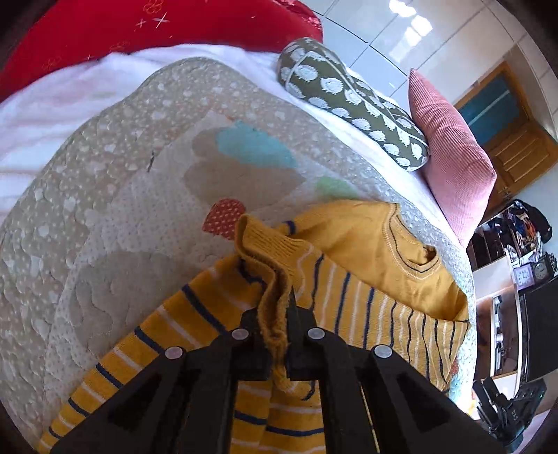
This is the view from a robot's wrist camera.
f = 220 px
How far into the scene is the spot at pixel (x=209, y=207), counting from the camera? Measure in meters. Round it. around 0.17 m
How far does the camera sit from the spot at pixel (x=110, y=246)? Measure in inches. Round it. around 5 in
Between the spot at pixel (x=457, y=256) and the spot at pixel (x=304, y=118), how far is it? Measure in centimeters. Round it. around 51 cm
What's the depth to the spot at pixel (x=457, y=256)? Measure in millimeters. around 419 mm
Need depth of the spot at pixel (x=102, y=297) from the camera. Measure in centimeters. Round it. around 10 cm
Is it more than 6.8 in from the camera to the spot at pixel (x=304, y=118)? yes
